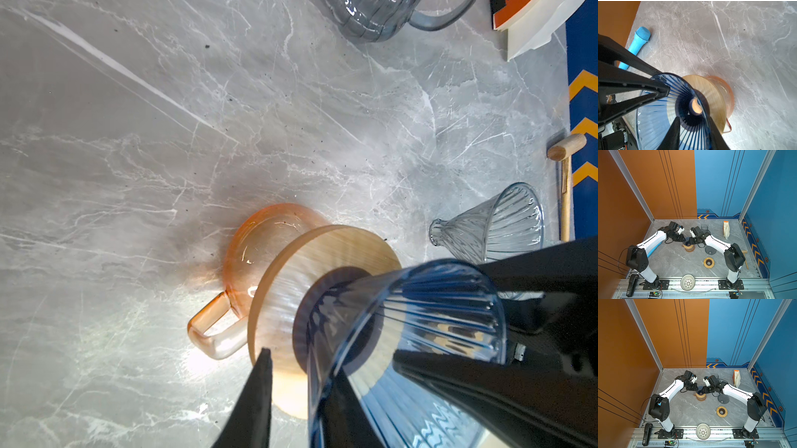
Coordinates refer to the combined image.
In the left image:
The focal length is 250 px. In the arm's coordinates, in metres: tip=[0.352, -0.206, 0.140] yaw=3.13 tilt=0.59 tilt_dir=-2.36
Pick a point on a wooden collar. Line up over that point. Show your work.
Wooden collar: pixel (298, 271)
Going straight down, the gripper lands at: (271, 331)
Gap right in the picture ≈ 0.014 m
Gap up in the picture ≈ 0.026 m
Picture right, in the arm's axes = (cos(yaw), sin(yaw)) = (cos(3.13), sin(3.13)) = (-1.000, 0.012)
Picture up, in the arm's axes = (-sin(yaw), cos(yaw)) = (-0.012, -1.000)
Move = gap right * picture right + gap up * picture up = 0.014 * (-1.000, 0.012) + 0.026 * (-0.012, -1.000) = (-0.014, -0.026) m
Target = tip + move = (0.352, -0.206) + (-0.014, -0.026) = (0.338, -0.232) m
Distance to move = sqrt((-0.014)^2 + (-0.026)^2) = 0.030 m
Lined up before moving (within 0.02 m)? 0.030 >= 0.02, so no
